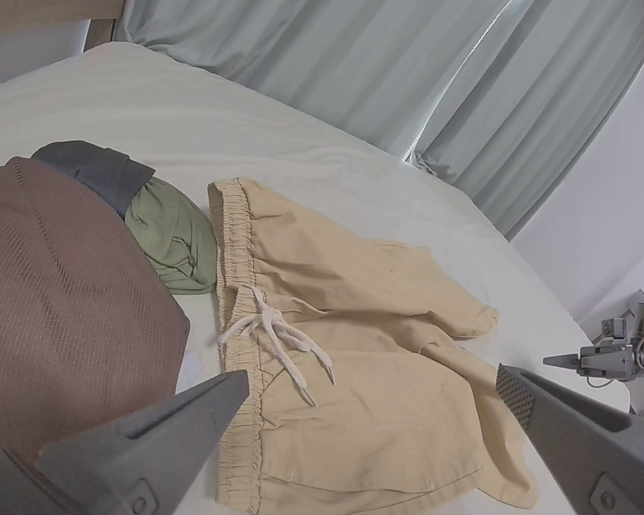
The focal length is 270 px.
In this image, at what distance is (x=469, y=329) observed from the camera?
0.370m

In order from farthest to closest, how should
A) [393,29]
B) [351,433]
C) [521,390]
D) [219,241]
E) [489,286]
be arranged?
[393,29] > [489,286] > [219,241] > [351,433] > [521,390]

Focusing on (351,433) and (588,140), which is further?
(588,140)

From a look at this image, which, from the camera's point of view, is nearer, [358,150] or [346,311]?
[346,311]

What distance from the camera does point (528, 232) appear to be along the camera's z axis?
1.784 metres

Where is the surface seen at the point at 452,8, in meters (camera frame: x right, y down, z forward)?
(0.519, -1.079, 0.773)

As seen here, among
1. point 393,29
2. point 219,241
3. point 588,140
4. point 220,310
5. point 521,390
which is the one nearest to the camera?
point 521,390

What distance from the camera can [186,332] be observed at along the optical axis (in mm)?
221

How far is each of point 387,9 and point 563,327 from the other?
138.6 centimetres

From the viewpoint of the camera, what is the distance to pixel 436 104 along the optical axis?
44.05 inches

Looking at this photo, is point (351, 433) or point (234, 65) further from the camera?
point (234, 65)

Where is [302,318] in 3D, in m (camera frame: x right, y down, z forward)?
(-0.022, 0.065, 0.285)

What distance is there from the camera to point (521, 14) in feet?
2.444

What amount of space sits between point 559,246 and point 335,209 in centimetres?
210.5

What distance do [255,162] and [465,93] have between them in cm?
120.1

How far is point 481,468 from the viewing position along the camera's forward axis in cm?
20.1

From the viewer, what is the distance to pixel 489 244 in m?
0.913

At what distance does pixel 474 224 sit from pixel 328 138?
27.95 inches

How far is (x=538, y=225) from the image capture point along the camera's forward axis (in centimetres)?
171.6

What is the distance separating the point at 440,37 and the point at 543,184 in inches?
55.55

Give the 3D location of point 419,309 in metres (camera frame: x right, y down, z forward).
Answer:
(0.114, 0.063, 0.299)

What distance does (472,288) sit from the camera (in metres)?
0.544

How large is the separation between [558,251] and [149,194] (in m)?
2.416
